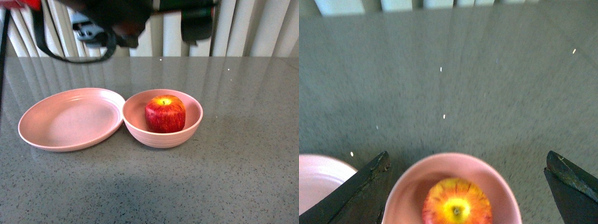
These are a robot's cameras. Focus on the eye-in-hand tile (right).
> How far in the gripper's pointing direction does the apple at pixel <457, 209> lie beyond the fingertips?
around 2.5 cm
